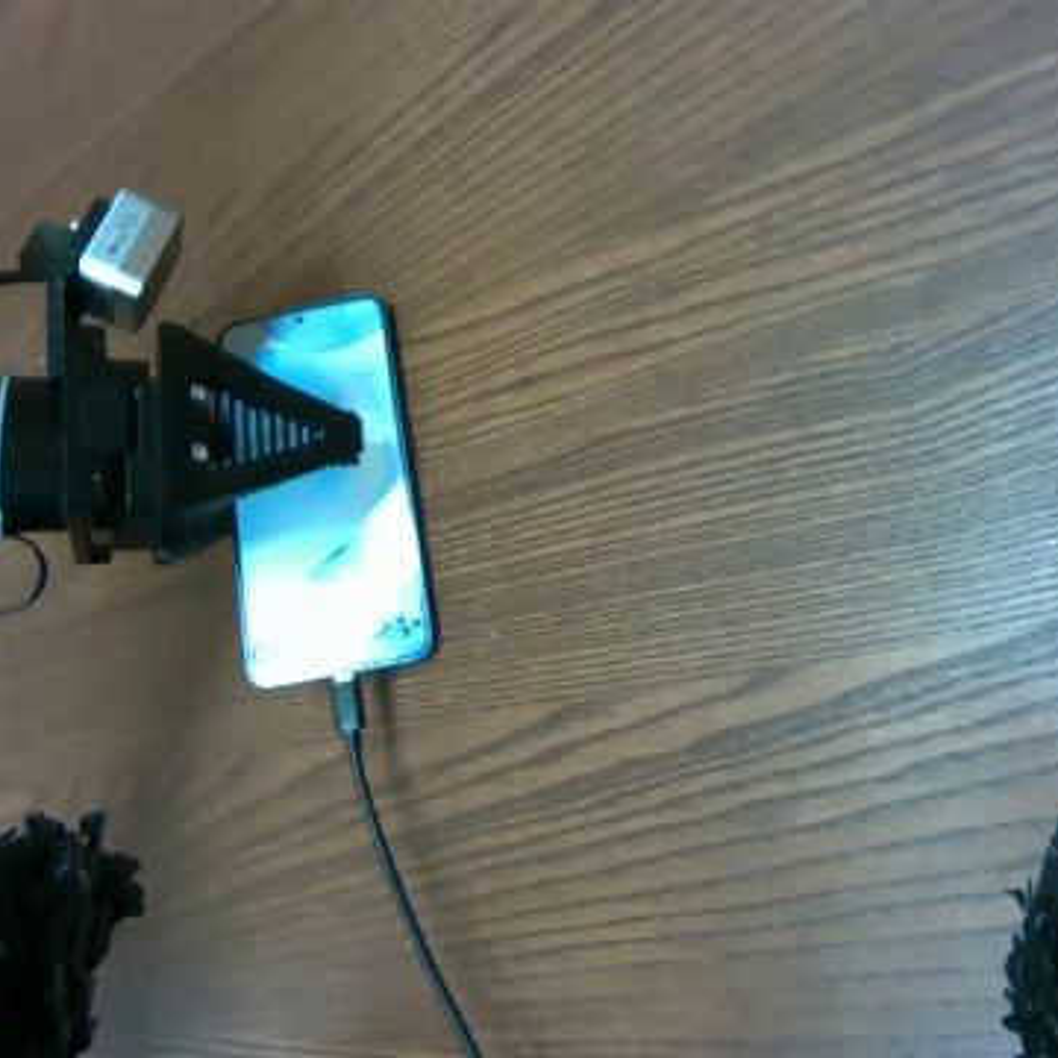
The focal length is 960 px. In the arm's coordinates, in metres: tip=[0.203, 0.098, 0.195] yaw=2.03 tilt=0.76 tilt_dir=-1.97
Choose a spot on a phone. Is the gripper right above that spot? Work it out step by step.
Phone: at (333, 548)
Going straight down, the gripper lands at: (963, 725)
Error right in the picture ≈ -0.232 m
Error up in the picture ≈ 0.060 m
Picture right, in the arm's axes = (cos(yaw), sin(yaw)) = (cos(2.03), sin(2.03)) = (-0.443, 0.896)
Picture up, in the arm's axes = (-sin(yaw), cos(yaw)) = (-0.896, -0.443)
Move = error right × picture right + error up × picture up = -0.232 × (-0.443, 0.896) + 0.060 × (-0.896, -0.443) = (0.049, -0.234) m
Target = tip + move = (0.203, 0.098) + (0.049, -0.234) = (0.252, -0.136) m
Distance to move = √(0.049² + (-0.234)²) = 0.239 m
Lined up (within 0.02 m)? 0.239 ≥ 0.02, so no
